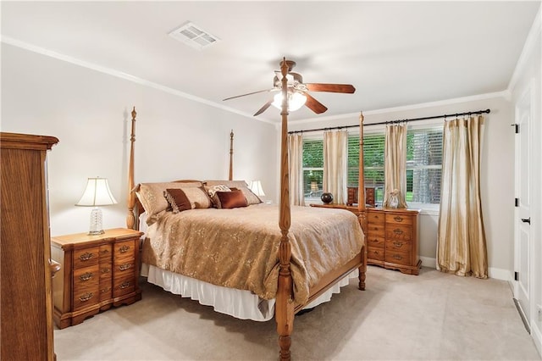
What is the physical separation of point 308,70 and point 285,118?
48.4 inches

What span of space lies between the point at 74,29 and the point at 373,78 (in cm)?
300

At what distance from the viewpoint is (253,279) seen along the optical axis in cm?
213

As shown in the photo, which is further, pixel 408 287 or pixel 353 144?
pixel 353 144

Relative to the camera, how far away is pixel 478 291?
3283mm

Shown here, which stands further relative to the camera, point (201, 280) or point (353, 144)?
point (353, 144)

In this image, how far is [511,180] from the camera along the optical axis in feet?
12.1

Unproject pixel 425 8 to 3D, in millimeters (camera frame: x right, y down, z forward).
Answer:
(1074, -1197, 1950)

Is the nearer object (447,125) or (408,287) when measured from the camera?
(408,287)

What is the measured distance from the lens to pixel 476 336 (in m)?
2.31

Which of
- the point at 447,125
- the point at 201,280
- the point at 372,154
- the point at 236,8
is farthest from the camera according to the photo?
the point at 372,154

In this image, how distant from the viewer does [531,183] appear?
2.47 metres

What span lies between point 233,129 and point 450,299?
3850mm

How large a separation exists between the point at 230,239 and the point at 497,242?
370 centimetres

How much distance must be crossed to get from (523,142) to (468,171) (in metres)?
1.00

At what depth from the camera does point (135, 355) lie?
6.67 ft

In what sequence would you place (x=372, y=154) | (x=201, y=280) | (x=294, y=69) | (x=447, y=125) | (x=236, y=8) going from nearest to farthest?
1. (x=236, y=8)
2. (x=201, y=280)
3. (x=294, y=69)
4. (x=447, y=125)
5. (x=372, y=154)

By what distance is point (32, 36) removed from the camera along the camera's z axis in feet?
8.05

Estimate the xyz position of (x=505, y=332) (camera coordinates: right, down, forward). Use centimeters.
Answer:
(198, 129, 238)

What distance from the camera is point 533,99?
2.36 m

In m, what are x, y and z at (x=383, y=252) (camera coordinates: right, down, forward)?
(1.68, 1.07, 4.19)

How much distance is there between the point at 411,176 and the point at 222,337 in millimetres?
3757

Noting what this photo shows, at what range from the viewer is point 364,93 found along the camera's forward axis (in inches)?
153
